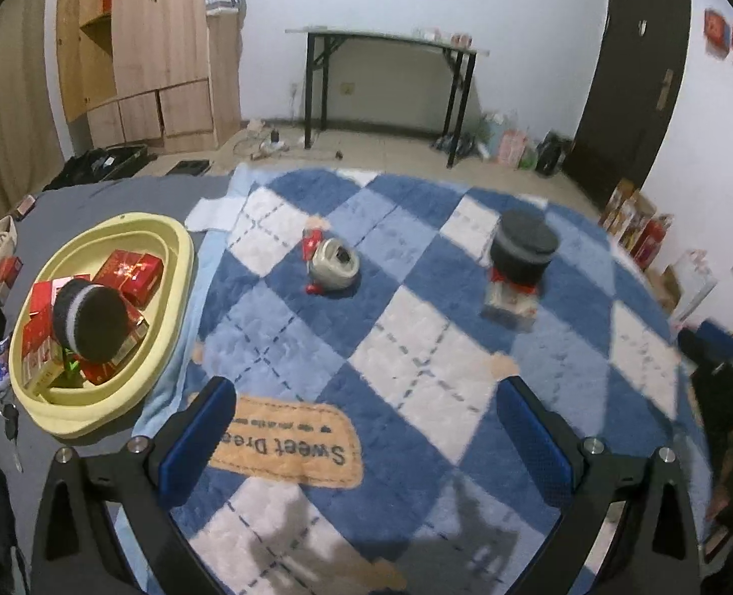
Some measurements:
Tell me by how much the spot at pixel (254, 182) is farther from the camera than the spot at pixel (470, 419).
Roughly 181 millimeters

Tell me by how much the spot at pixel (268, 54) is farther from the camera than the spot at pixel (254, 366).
Roughly 1222 millimeters

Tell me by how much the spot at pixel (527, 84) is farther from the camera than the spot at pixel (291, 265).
Roughly 1215 millimeters

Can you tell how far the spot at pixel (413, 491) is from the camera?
Roughly 194 millimeters

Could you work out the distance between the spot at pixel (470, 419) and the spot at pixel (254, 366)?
Roughly 188 millimeters

